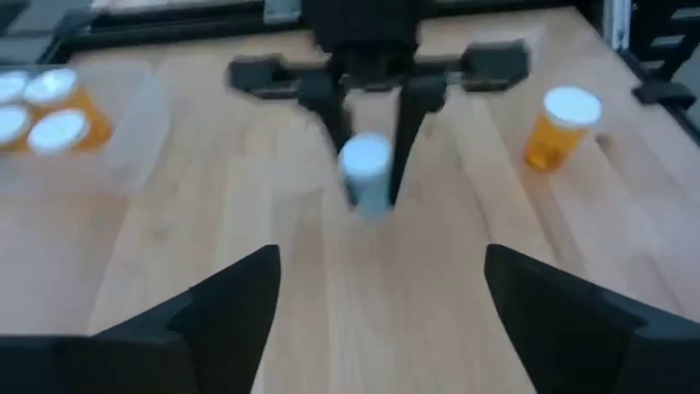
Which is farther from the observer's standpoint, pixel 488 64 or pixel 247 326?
pixel 488 64

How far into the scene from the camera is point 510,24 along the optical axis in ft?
1.59

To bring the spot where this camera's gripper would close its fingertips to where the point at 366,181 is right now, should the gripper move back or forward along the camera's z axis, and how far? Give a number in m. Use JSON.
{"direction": "forward", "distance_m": 0.082}

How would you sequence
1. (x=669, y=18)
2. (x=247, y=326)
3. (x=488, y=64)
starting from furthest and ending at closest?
(x=669, y=18) → (x=488, y=64) → (x=247, y=326)

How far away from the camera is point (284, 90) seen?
8.80 inches

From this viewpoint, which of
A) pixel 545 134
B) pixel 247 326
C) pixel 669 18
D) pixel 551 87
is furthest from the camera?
pixel 669 18

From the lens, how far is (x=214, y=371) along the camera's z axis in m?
0.07

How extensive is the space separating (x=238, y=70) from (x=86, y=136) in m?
0.19

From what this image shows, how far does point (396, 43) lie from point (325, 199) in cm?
16.8

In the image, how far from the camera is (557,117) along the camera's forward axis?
0.29m

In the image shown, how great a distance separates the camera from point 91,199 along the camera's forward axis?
343 millimetres

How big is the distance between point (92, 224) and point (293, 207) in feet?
0.62

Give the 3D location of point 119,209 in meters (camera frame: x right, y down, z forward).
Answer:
(-0.222, 0.009, 0.335)

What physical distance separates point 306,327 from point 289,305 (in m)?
0.02

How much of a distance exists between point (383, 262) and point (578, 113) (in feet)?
0.66

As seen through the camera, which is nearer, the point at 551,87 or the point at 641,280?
the point at 641,280

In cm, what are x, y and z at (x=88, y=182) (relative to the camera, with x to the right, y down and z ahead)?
(-24.5, -1.7, 32.4)

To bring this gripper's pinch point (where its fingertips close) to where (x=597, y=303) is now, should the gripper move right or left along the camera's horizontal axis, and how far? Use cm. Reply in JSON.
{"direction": "right", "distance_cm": 3.7}

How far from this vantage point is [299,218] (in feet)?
1.05

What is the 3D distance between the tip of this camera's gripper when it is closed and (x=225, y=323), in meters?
0.05

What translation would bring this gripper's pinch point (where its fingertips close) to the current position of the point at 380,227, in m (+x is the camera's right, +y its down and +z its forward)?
(0.014, 0.004, 0.201)

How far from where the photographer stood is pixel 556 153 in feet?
1.05

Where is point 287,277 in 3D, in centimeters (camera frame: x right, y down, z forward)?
(-5.3, 6.3, 28.8)

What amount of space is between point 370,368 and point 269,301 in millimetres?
178

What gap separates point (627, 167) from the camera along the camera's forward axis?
333 millimetres

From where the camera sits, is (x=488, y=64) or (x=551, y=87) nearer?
(x=488, y=64)

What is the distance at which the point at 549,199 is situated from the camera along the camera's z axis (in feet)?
1.04
